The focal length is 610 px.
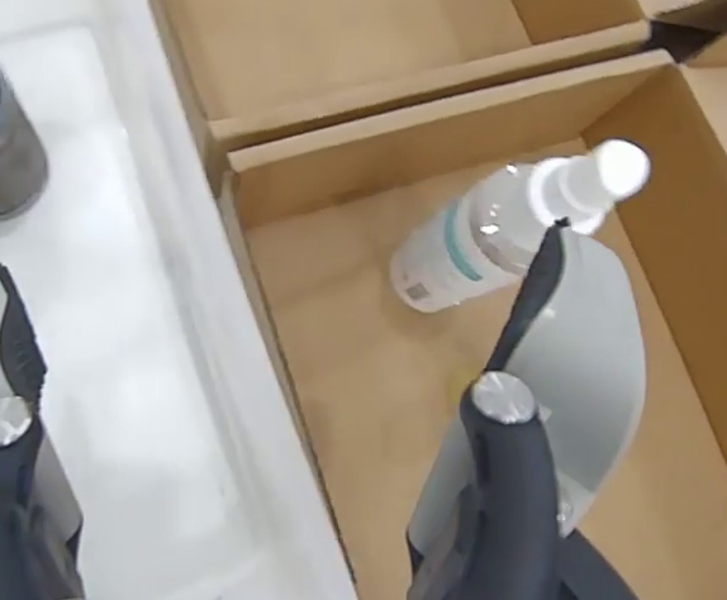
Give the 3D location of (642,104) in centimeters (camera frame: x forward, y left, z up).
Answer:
(29.8, -13.3, 9.5)

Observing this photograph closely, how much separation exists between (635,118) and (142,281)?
250 mm

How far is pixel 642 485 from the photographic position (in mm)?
310

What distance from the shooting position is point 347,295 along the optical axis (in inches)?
11.31

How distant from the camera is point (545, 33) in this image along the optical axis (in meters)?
0.330

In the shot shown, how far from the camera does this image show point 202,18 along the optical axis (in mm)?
291

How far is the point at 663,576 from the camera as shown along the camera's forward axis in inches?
11.97

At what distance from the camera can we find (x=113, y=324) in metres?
0.260

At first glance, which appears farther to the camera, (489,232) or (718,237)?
(718,237)

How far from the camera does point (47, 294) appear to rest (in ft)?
0.833

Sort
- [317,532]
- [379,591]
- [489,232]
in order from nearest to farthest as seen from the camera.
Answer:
[317,532] → [489,232] → [379,591]

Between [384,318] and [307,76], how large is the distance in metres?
0.129

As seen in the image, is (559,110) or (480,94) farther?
(559,110)

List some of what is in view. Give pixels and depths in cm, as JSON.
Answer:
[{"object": "small white spray bottle", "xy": [502, 227], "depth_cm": 20.2}]

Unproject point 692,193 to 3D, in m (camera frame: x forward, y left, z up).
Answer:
(0.294, -0.151, 0.051)

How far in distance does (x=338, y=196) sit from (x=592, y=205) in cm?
13.5

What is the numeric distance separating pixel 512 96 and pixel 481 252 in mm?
79

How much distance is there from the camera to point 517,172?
0.201m
